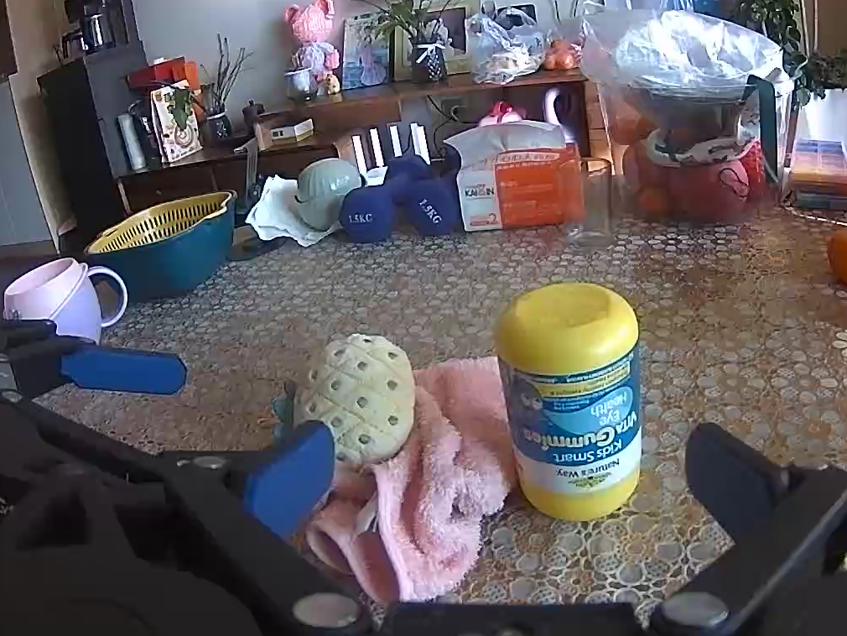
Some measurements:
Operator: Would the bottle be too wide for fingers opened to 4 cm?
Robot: Yes
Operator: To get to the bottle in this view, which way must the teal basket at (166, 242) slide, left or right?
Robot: right
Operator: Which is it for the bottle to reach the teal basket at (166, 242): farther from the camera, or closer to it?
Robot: farther
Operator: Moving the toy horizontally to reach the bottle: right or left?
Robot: right
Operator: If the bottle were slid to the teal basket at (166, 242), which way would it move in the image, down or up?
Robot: up
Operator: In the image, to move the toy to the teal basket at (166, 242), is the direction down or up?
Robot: up
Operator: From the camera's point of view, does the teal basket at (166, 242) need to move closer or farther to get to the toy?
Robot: closer
